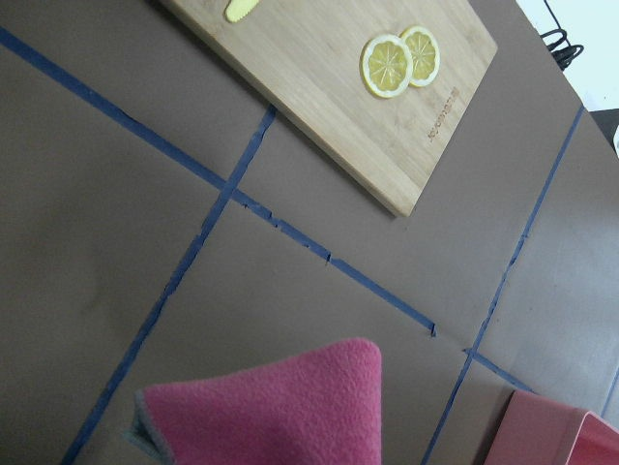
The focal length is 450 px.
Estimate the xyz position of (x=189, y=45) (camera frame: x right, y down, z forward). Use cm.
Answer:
(-9.8, -15.3, 36.3)

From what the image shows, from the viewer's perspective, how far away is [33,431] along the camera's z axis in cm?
33.3

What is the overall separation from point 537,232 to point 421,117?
0.917 feet

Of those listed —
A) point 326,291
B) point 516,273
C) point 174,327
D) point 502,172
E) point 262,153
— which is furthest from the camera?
point 516,273

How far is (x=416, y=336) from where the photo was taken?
529 millimetres

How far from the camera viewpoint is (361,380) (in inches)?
9.22

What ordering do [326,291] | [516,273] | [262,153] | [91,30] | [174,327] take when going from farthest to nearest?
[516,273], [326,291], [262,153], [174,327], [91,30]

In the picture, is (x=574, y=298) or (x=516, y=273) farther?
(x=574, y=298)

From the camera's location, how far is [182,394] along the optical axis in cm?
23.9

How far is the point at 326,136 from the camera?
1.381 ft

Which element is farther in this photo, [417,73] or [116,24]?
[417,73]

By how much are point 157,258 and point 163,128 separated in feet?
0.343

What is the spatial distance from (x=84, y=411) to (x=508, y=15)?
62.3cm

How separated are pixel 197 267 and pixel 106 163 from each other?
0.361ft

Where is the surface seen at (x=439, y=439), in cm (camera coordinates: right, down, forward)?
(16.4, 25.8, 56.9)

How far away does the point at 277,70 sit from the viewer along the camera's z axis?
1.276 feet

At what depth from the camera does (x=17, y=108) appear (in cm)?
30.8

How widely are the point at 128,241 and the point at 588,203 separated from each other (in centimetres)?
66.9

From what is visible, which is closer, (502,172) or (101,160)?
(101,160)

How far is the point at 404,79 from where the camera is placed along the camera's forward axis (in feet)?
1.493

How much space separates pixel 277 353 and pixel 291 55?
10.79 inches

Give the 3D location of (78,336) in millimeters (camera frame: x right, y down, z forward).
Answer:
(-176, 77, 343)

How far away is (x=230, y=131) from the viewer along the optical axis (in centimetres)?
38.8
